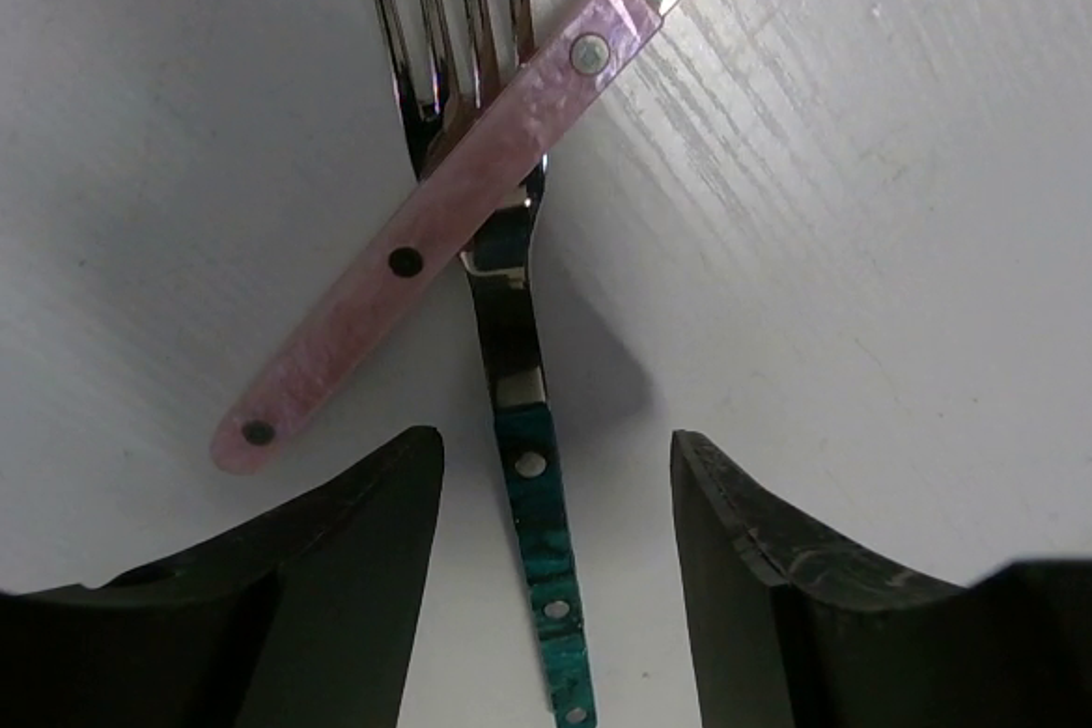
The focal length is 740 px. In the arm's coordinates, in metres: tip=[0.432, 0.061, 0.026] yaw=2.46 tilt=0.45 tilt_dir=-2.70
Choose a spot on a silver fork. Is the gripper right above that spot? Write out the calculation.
Silver fork: pixel (495, 262)
Where the gripper would land: (550, 435)
Gap right in the picture ≈ -0.008 m
Gap up in the picture ≈ 0.037 m
Picture right, in the arm's axes = (cos(yaw), sin(yaw)) = (cos(2.46), sin(2.46)) = (-0.777, 0.630)
Picture up, in the arm's axes = (-sin(yaw), cos(yaw)) = (-0.630, -0.777)
Move = gap right × picture right + gap up × picture up = -0.008 × (-0.777, 0.630) + 0.037 × (-0.630, -0.777) = (-0.017, -0.034) m
New position = tip + move = (0.432, 0.061) + (-0.017, -0.034) = (0.415, 0.027) m
Length of the move = √((-0.017)² + (-0.034)²) = 0.038 m
Lined up (within 0.02 m)? 0.038 ≥ 0.02, so no
